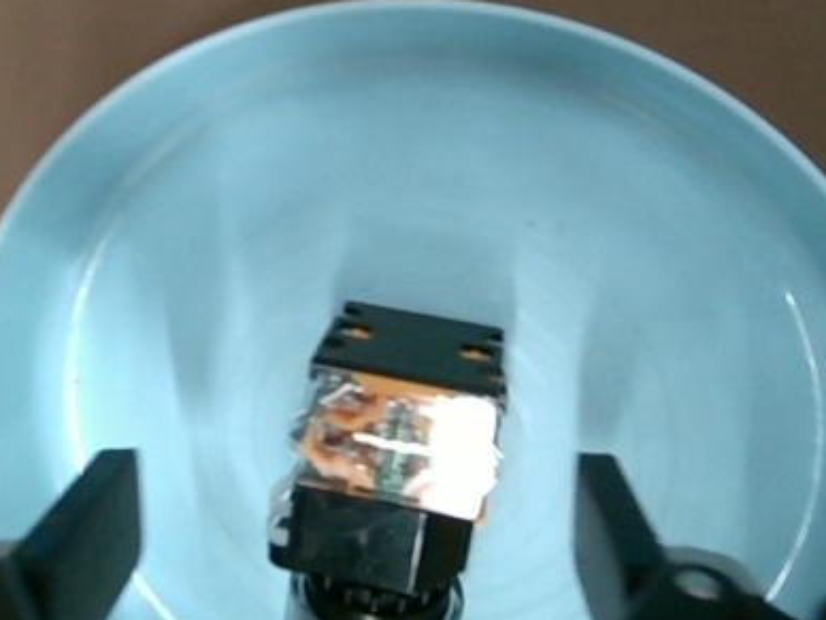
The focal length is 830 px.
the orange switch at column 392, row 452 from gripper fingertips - 3.1 centimetres
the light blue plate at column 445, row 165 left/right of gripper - Right
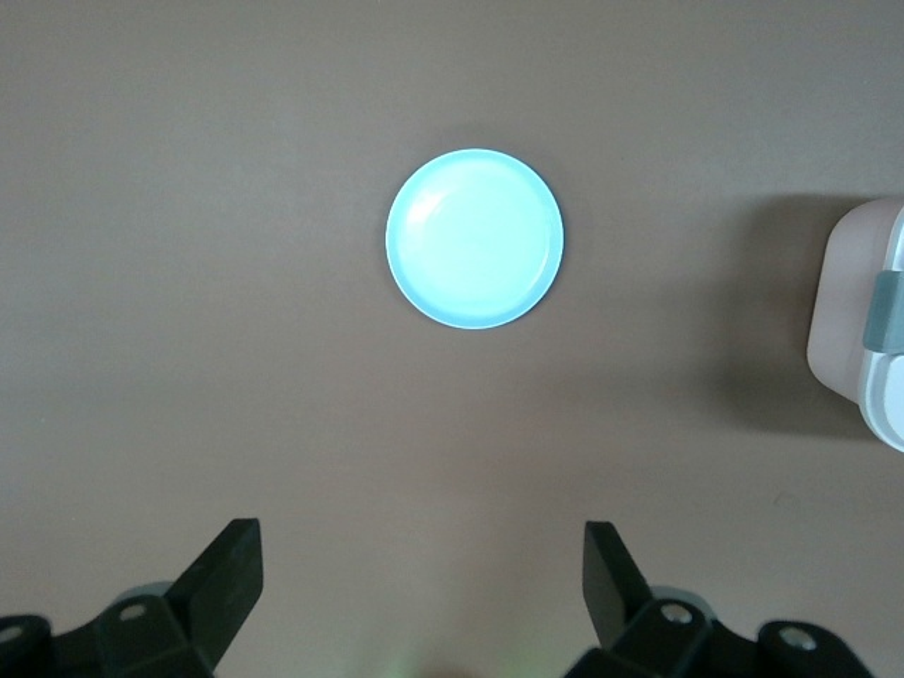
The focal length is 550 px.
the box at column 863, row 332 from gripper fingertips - 44.8 centimetres
